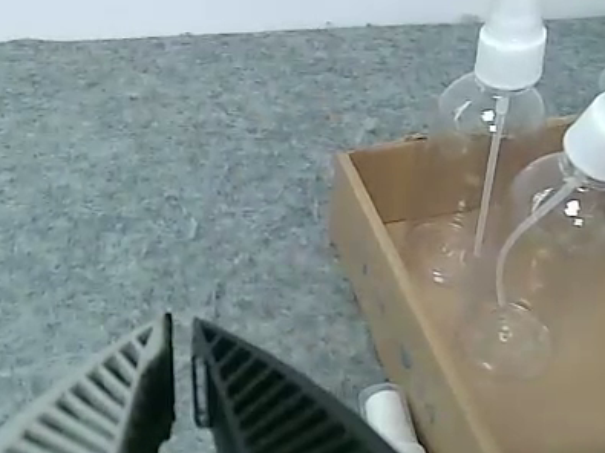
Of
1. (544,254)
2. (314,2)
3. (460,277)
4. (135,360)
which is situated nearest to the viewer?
(135,360)

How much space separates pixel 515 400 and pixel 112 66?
1.041ft

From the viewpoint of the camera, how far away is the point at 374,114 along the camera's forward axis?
1.389ft

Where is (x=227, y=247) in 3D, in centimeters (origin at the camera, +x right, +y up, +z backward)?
(-3.7, -1.0, -33.7)

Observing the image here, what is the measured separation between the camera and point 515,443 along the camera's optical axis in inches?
10.84

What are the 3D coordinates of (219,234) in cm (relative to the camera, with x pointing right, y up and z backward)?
(-4.1, -0.4, -34.3)

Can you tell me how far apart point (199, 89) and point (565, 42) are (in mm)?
259

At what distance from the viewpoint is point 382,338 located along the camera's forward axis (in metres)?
0.287

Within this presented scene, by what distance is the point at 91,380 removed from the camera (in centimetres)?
10.3

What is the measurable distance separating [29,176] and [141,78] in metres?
0.109

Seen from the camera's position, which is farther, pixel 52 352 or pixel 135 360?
pixel 52 352

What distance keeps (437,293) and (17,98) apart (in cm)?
27.8

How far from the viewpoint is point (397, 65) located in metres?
0.466

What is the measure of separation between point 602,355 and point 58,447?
27.0 centimetres

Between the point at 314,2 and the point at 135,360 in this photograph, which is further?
the point at 314,2

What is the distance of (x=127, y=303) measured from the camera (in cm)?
31.0

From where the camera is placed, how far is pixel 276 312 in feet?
1.019

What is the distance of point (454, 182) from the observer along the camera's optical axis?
0.305 metres

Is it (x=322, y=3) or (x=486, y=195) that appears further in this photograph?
(x=322, y=3)

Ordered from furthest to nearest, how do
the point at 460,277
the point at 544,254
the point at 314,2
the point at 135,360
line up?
the point at 314,2, the point at 460,277, the point at 544,254, the point at 135,360

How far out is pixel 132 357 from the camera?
111 millimetres

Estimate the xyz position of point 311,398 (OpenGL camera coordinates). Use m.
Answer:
(0.001, -0.026, -0.104)

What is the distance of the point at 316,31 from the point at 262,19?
0.039 metres
